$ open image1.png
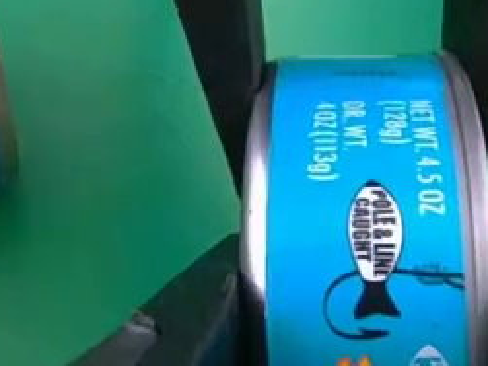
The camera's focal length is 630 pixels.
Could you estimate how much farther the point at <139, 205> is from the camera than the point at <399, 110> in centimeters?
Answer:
12.0 centimeters.
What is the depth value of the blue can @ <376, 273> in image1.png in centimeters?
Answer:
8.5 centimeters.
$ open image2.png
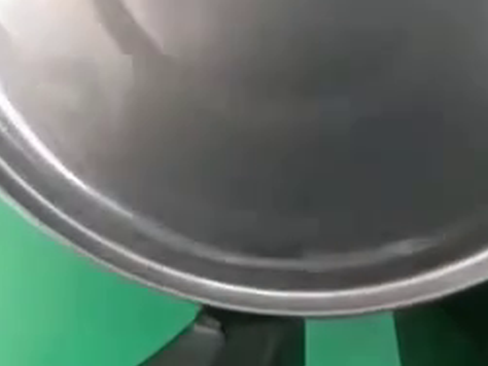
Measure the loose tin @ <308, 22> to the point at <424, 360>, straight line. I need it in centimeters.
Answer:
5.1 centimeters.
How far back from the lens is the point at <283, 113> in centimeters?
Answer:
9.0 centimeters.
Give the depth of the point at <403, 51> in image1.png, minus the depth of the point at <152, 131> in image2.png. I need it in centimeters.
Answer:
16.8 centimeters.
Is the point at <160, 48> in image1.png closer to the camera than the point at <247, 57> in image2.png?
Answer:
No.
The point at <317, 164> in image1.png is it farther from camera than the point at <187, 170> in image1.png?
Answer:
No.
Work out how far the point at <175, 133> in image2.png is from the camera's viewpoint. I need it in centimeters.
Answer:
9.3 centimeters.
